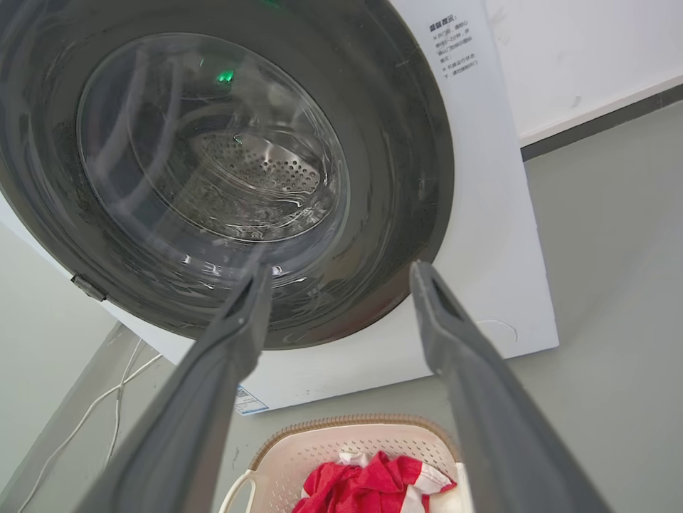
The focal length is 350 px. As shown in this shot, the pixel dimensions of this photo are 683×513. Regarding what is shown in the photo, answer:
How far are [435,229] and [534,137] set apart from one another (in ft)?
2.676

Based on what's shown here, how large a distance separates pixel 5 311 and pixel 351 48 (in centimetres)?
130.7

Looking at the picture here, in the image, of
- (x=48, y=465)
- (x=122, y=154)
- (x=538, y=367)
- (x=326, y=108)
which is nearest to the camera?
(x=326, y=108)

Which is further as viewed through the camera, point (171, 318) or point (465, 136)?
point (171, 318)

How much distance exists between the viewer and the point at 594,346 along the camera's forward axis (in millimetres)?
564

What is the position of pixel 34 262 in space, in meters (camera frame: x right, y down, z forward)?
(-1.001, 0.020, 1.101)

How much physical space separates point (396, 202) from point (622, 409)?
44.8cm

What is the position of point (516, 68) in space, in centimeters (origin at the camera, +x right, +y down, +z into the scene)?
(43.4, -47.1, 86.9)

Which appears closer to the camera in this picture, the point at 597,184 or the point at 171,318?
the point at 171,318

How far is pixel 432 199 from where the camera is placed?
0.341 metres

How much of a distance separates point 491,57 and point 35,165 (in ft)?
1.592

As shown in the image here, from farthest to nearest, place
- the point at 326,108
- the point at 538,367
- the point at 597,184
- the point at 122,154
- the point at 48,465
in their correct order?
the point at 48,465, the point at 597,184, the point at 538,367, the point at 122,154, the point at 326,108

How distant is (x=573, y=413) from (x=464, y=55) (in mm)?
506

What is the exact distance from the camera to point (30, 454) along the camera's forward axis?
100.9cm

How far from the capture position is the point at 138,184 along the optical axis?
44.4 centimetres

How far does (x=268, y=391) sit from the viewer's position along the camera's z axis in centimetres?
69.1

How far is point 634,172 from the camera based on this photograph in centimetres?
78.8

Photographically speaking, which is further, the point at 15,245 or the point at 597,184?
the point at 15,245

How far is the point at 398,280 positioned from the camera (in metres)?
0.421

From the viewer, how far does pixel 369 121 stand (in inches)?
12.18

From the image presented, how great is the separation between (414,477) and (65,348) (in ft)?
4.046

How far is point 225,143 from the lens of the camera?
41.7cm

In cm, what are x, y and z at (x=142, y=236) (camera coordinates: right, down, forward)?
(-26.8, -2.8, 46.5)
